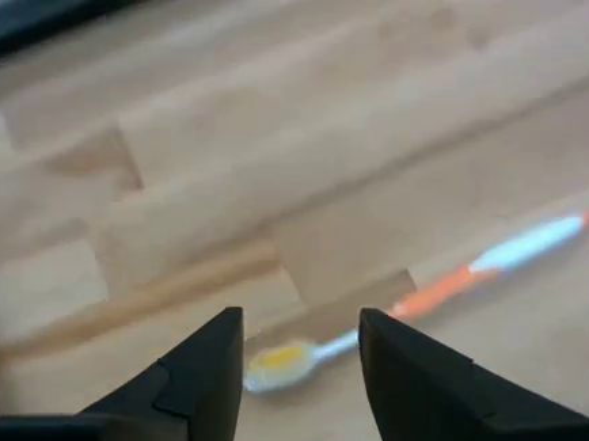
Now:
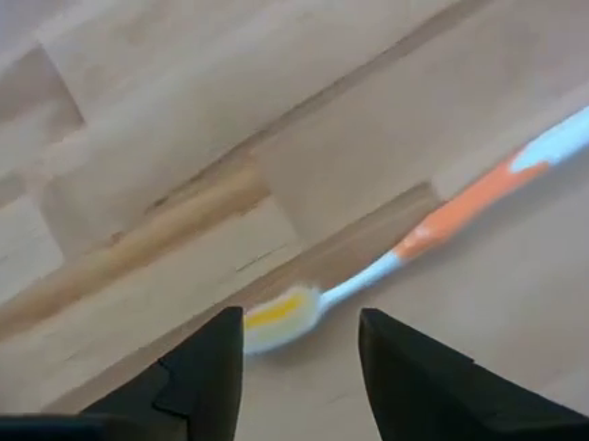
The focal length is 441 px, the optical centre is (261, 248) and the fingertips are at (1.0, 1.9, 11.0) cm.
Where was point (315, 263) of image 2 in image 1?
[313, 324]
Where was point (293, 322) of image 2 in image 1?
[291, 369]
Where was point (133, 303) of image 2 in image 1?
[158, 338]
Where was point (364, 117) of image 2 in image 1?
[363, 214]
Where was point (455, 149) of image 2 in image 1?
[430, 248]
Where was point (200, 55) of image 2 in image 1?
[244, 150]
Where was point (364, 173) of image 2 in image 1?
[359, 256]
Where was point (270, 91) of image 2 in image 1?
[293, 184]
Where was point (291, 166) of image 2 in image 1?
[302, 243]
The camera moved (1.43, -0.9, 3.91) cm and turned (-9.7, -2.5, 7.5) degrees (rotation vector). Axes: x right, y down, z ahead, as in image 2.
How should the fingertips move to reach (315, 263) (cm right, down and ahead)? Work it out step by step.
Match in image 1: (313, 324)
Lens distortion: small
Without the rotation = (313, 324) rotated by (9.7, 2.5, -7.5) degrees = (336, 240)
Disparity in y = 240 - 263 = -23 px
Pixels from centre = 240 - 248 = -8 px
Depth = (focal length * move down - pixels from centre * move ahead) / disparity = (441 * (-0.9) - (-8) * 3.91) / (-23) = (-396.9 - (-31.28)) / (-23) = -365.62 / (-23) = 15.9 cm
Right of the camera = (x - centre x) * depth / focal length = (315 - 261) * 15.9 / 441 = 1.9 cm
Down from the camera = (y - centre y) * depth / focal length = (263 - 248) * 15.9 / 441 = 0.5 cm
Offset = (right, down, depth) - fingertips = (1.9, 0.5, 15.9) - (1.0, 1.9, 11.0) = (0.9, -1.4, 4.9) cm
Between the fingers? no
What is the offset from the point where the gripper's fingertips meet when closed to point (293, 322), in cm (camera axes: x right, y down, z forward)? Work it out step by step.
Match in image 1: (291, 369)
Lens distortion: small
Without the rotation = (291, 369) rotated by (9.7, 2.5, -7.5) degrees = (320, 286)
Disparity in y = 286 - 322 = -36 px
Pixels from centre = 286 - 248 = 38 px
Depth = (focal length * move down - pixels from centre * move ahead) / disparity = (441 * (-0.9) - 38 * 3.91) / (-36) = (-396.9 - 148.58) / (-36) = -545.48 / (-36) = 15.2 cm
Right of the camera = (x - centre x) * depth / focal length = (293 - 261) * 15.2 / 441 = 1.1 cm
Down from the camera = (y - centre y) * depth / focal length = (322 - 248) * 15.2 / 441 = 2.6 cm
Offset = (right, down, depth) - fingertips = (1.1, 2.6, 15.2) - (1.0, 1.9, 11.0) = (0.1, 0.7, 4.2) cm
Between the fingers? no
